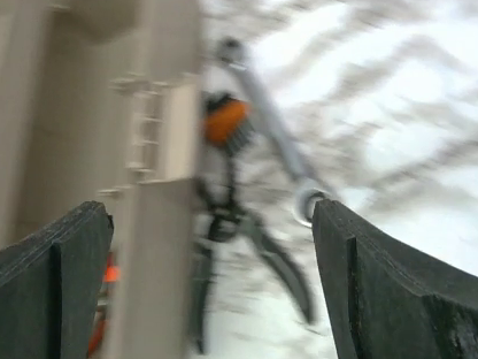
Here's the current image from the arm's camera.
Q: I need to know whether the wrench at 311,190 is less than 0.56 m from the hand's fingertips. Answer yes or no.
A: yes
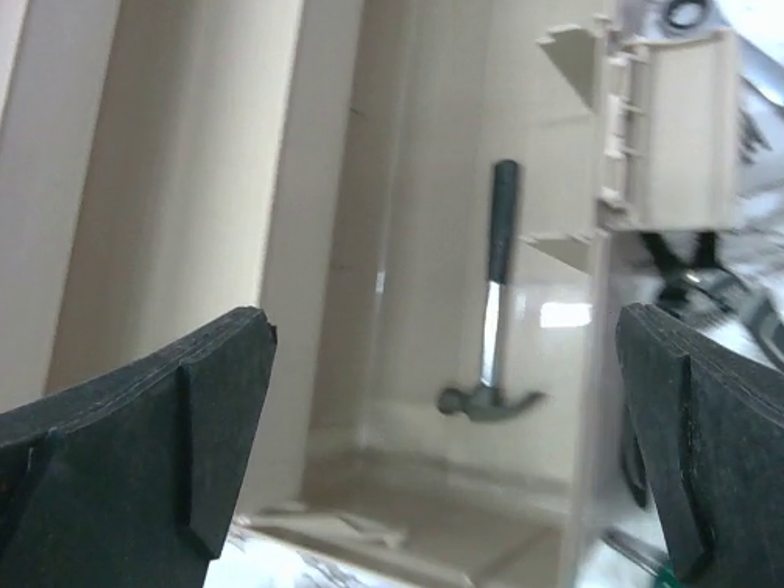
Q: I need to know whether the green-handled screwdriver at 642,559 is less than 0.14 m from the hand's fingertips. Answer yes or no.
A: no
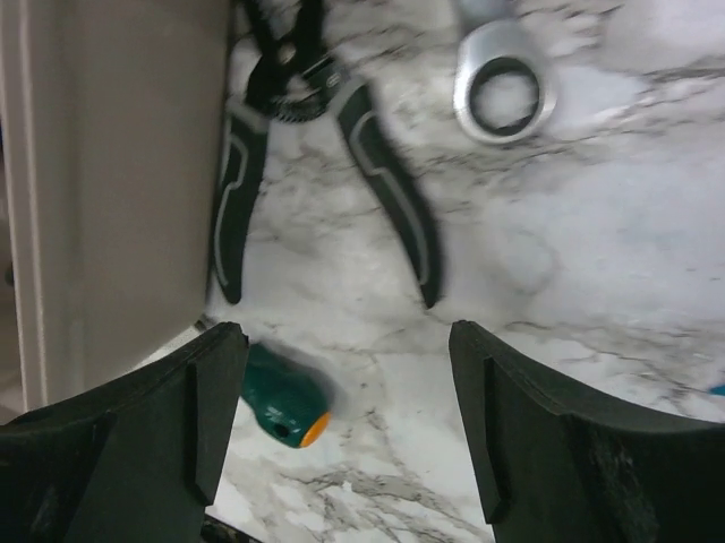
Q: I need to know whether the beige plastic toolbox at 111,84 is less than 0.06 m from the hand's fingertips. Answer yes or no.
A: no
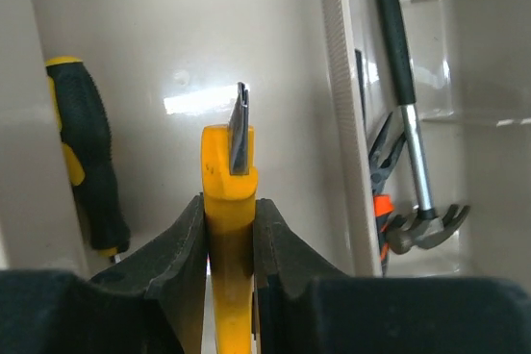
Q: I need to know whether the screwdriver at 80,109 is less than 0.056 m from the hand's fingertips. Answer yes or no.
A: no
